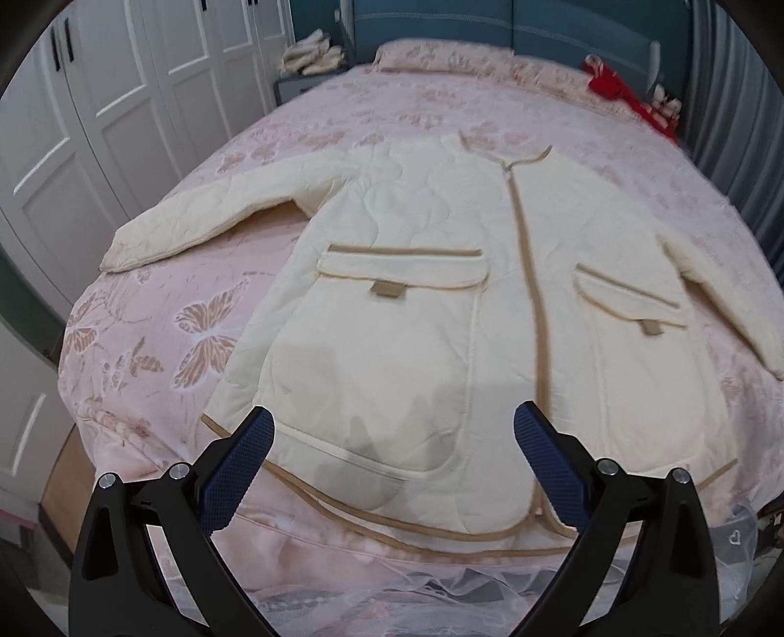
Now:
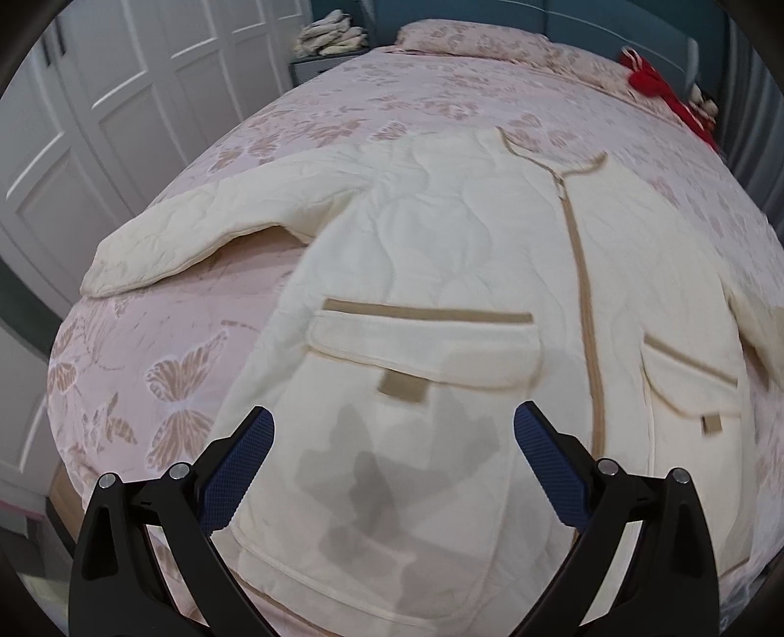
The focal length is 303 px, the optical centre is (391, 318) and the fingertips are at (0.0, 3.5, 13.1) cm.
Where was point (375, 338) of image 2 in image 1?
[366, 264]
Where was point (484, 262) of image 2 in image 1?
[444, 221]
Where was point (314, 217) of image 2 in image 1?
[317, 196]
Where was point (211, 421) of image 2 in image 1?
[235, 340]
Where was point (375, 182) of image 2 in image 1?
[361, 173]
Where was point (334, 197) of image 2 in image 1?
[332, 181]
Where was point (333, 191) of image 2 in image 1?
[332, 177]
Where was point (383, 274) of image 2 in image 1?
[370, 229]
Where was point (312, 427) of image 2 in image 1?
[323, 320]
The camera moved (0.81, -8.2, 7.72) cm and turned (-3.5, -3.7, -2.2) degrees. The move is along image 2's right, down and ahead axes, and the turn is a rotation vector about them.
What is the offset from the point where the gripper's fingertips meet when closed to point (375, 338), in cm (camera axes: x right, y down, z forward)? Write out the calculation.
In image 1: (366, 264)
Lens distortion: small
With the camera's turn undone = (366, 264) rotated by (3.5, 3.7, 2.2) degrees = (388, 244)
Shift in y = 244 - 338 = -94 px
Pixels from centre = 244 - 318 = -74 px
Depth = (focal length · move down - pixels from centre · move ahead) / shift = (303 · (-8.2) - (-74) · 7.72) / (-94) = (-2484.6 - (-571.28)) / (-94) = -1913.32 / (-94) = 20.4 cm
Right of the camera = (x - centre x) · depth / focal length = (375 - 391) · 20.4 / 303 = -1.1 cm
Down from the camera = (y - centre y) · depth / focal length = (338 - 318) · 20.4 / 303 = 1.3 cm
From the fingertips = (right, down, depth) - fingertips = (-1.1, 1.3, 20.4) - (0.0, 3.5, 13.1) = (-1.1, -2.2, 7.3) cm
Between the fingers? no
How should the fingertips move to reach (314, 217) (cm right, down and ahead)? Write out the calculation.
In image 1: (317, 196)
Lens distortion: too large to triangulate
Depth ≈ 26.4 cm
Right of the camera ≈ -7.2 cm
Down from the camera ≈ -9.4 cm
From the fingertips = (right, down, depth) - fingertips = (-7.2, -9.4, 26.4) - (0.0, 3.5, 13.1) = (-7.2, -12.9, 13.3) cm
Between the fingers? no
